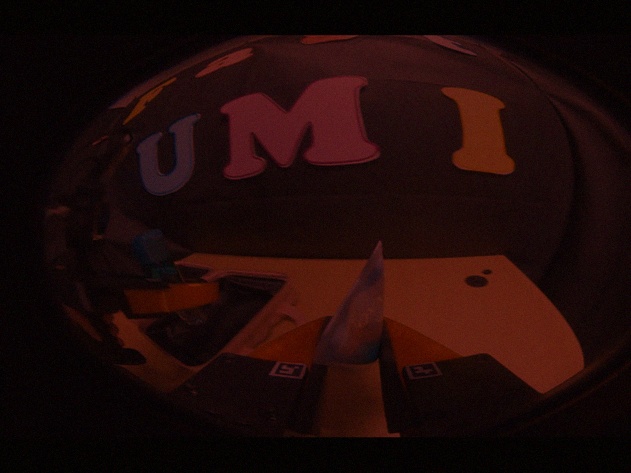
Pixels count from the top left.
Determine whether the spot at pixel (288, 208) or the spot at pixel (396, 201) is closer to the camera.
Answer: Between the spot at pixel (288, 208) and the spot at pixel (396, 201), the lens is nearest to the spot at pixel (396, 201).
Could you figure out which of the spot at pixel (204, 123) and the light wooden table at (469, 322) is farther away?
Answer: Of the two, the spot at pixel (204, 123) and the light wooden table at (469, 322), the farther is the spot at pixel (204, 123).
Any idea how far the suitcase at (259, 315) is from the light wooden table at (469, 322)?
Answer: The segment joining the suitcase at (259, 315) and the light wooden table at (469, 322) has a length of 0.355m.
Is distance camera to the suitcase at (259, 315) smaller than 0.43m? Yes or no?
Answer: yes
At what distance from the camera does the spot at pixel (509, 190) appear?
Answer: The estimated depth of the spot at pixel (509, 190) from the camera is 0.343m.
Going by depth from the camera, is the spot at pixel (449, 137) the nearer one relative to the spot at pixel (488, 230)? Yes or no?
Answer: yes
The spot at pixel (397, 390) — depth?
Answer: The camera sees the spot at pixel (397, 390) at a depth of 0.052m.
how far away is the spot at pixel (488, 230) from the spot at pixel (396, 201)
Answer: The direct distance between the spot at pixel (396, 201) and the spot at pixel (488, 230) works out to 0.272m.
